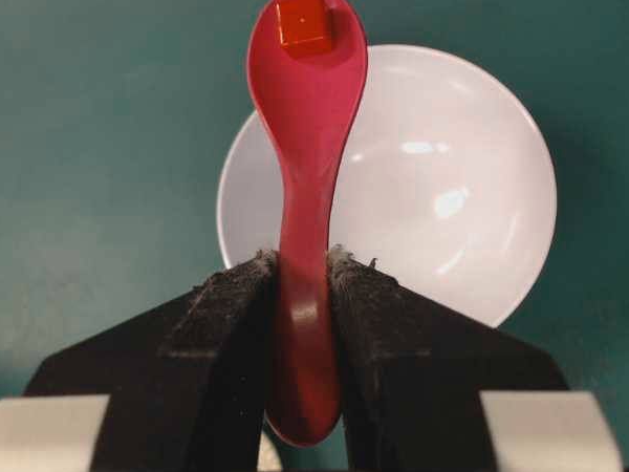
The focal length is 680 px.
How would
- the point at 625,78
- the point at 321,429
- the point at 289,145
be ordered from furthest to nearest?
the point at 625,78 > the point at 289,145 > the point at 321,429

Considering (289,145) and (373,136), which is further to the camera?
(373,136)

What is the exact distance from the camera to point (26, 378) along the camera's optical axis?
1.326ft

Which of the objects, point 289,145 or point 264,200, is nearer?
point 289,145

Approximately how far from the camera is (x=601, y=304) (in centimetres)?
34.7

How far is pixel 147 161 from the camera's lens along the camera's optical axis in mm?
430

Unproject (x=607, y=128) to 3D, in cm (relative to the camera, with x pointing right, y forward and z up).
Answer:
(16.0, 37.3, 5.9)

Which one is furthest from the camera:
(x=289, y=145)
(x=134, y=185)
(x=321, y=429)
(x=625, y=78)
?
(x=134, y=185)

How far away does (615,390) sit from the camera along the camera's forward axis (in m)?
0.334

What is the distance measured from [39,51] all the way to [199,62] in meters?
0.123

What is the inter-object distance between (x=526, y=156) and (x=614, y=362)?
0.370ft

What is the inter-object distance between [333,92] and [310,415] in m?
0.079

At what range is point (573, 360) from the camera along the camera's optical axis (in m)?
0.342

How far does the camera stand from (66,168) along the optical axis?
1.451 ft

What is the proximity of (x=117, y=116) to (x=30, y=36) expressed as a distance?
10.4cm

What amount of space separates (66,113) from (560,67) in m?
0.313

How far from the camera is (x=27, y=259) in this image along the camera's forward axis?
42.8cm

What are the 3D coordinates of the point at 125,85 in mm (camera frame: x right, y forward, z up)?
(-125, 451, 100)

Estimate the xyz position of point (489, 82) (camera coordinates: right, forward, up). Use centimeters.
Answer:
(8.4, 33.1, 7.4)

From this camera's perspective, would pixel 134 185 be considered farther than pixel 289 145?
Yes

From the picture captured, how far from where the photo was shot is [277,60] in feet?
0.569

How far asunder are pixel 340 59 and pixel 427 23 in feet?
0.864

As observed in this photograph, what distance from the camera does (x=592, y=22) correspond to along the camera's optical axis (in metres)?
0.393
